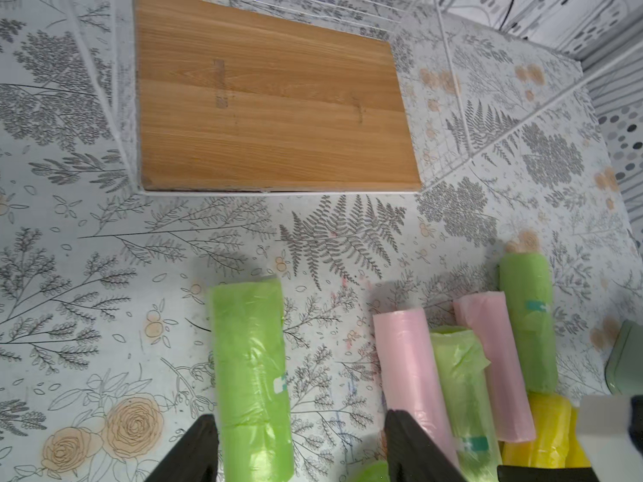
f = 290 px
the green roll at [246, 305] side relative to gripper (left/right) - left
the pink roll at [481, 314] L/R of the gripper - right
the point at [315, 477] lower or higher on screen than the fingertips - lower
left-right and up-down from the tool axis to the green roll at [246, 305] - 3.8 cm left, 3.4 cm down
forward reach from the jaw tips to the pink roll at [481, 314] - 18.0 cm
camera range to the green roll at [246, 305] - 21.0 cm
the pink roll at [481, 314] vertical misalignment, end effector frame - 9.4 cm down
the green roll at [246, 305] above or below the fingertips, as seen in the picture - above
